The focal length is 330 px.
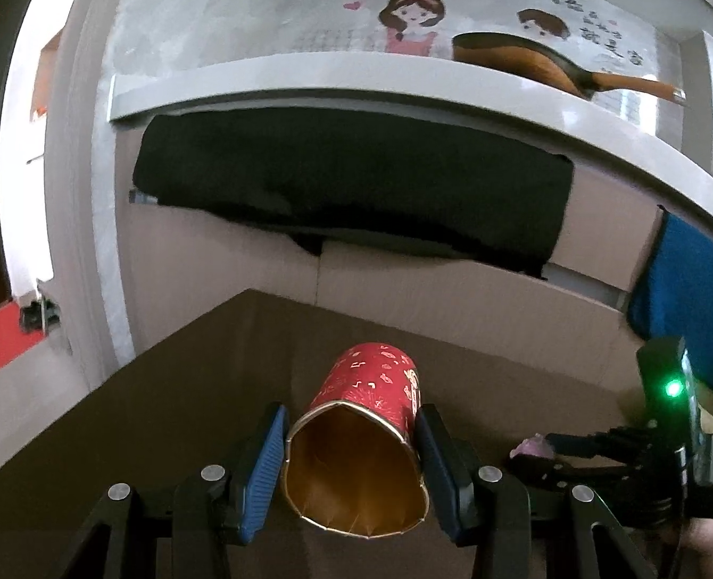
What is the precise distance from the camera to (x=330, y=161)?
0.371 m

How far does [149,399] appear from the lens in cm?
22.9

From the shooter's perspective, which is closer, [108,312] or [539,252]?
[539,252]

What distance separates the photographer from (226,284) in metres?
0.508

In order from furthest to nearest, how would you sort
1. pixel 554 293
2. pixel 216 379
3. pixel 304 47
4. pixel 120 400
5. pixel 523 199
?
pixel 304 47, pixel 554 293, pixel 523 199, pixel 216 379, pixel 120 400

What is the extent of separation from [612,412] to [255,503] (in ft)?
1.481

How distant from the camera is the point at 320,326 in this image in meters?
0.403

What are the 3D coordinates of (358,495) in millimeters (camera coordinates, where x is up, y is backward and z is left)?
(-80, -109, -1)

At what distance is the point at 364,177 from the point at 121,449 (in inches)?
14.27

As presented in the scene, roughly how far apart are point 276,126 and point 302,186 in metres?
0.094

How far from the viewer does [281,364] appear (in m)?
0.315

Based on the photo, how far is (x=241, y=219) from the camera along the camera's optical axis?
433mm

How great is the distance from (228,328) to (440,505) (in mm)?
336

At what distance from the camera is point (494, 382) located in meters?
0.346

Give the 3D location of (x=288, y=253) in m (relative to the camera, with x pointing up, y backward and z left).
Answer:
(0.052, -0.458, 0.097)

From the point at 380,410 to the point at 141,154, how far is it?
573 mm

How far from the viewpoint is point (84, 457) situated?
15.3 centimetres

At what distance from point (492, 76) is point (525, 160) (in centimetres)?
10.4

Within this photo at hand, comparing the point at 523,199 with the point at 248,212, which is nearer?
the point at 523,199

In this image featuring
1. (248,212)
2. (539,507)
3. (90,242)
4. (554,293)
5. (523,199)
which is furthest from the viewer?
(90,242)

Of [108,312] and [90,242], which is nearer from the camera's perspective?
[90,242]

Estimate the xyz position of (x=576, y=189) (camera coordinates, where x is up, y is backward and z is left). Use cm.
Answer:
(12.7, -31.5, -26.2)

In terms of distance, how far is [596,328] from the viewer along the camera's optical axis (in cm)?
35.5
